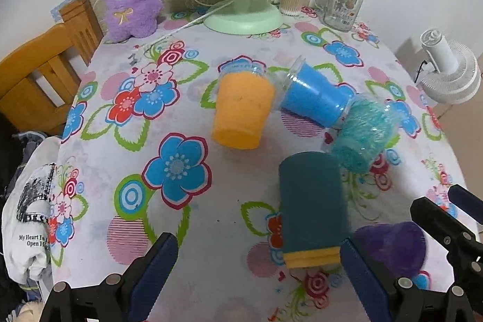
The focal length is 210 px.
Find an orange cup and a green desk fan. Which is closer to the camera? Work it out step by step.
Orange cup: at (244, 97), depth ≈ 21.2 cm
Green desk fan: at (248, 13), depth ≈ 35.4 cm
Depths: 21.2 < 35.4
Closer: orange cup
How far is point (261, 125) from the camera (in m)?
0.228
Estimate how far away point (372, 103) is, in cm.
21.8
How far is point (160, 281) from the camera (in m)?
0.086
